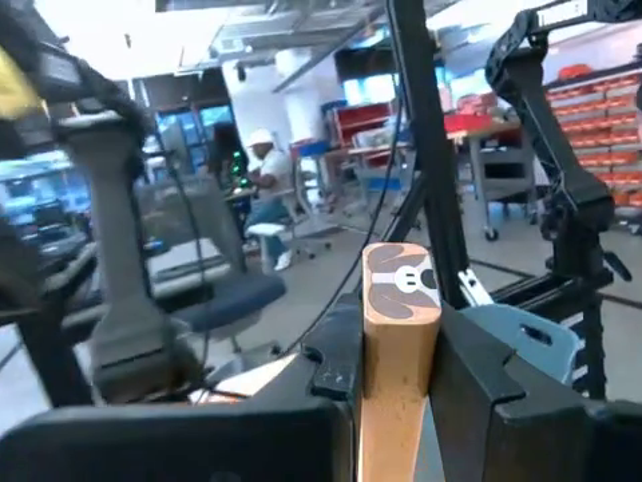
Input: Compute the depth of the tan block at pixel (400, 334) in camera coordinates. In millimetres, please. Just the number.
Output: 83
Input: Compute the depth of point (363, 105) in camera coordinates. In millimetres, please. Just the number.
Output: 5266
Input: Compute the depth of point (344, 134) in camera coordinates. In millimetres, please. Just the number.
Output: 5242
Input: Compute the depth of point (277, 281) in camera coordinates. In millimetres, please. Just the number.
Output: 2183
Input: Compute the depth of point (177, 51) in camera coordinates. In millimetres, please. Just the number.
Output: 5038
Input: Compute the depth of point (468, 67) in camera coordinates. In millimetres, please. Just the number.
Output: 4711
